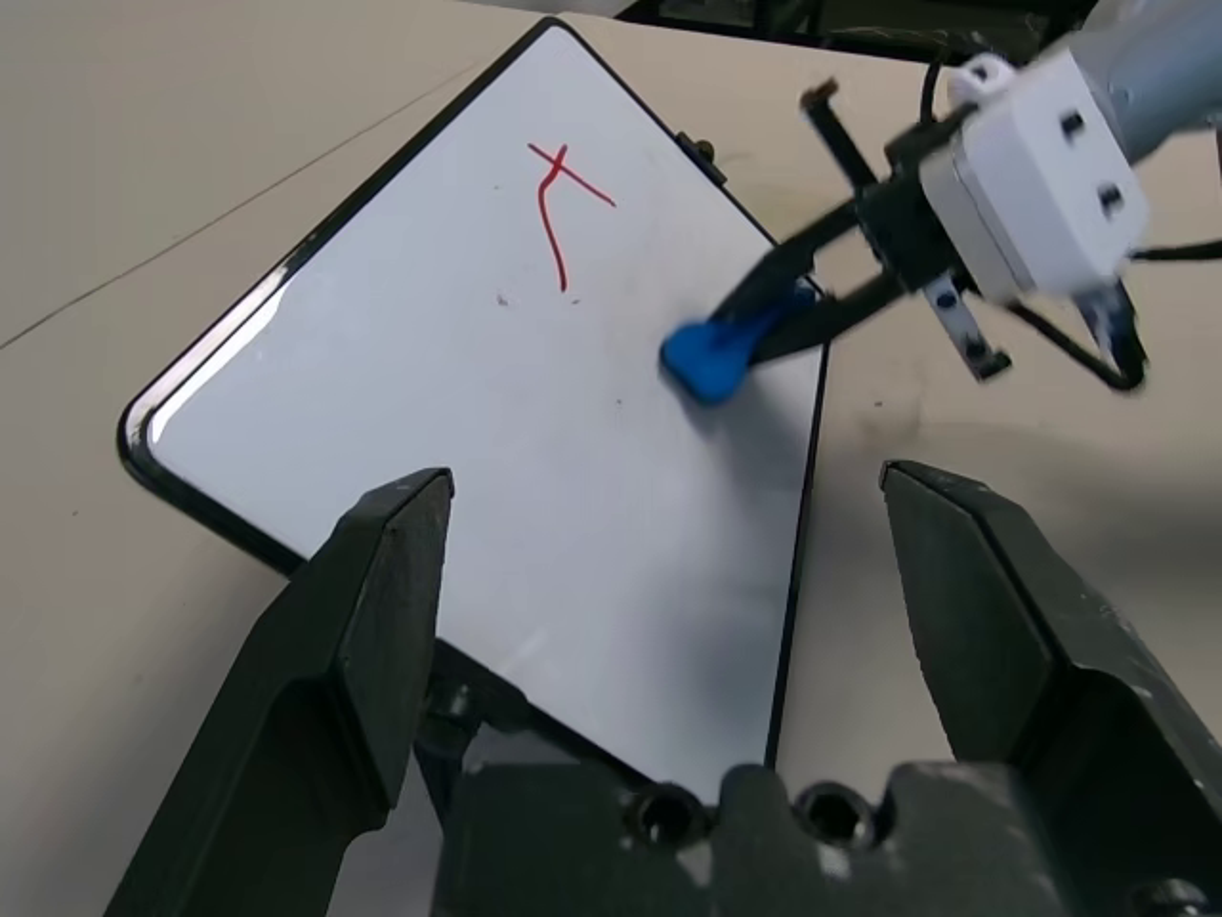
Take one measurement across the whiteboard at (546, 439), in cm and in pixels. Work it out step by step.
True size ≈ 19.3 cm
Edge pixels: (342, 226), (776, 679)
Size in the image = sqrt((776 - 342)^2 + (679 - 226)^2) = 627 px
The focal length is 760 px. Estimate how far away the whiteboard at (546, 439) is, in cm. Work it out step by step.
Distance = focal length * true size / size in the image = 760 * 19.3 / 627 = 23.4 cm
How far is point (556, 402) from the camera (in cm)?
23.7
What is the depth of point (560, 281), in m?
0.26
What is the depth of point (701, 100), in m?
0.60
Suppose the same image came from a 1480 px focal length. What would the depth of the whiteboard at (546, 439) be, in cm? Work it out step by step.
Distance = focal length * true size / size in the image = 1480 * 19.3 / 627 = 45.6 cm
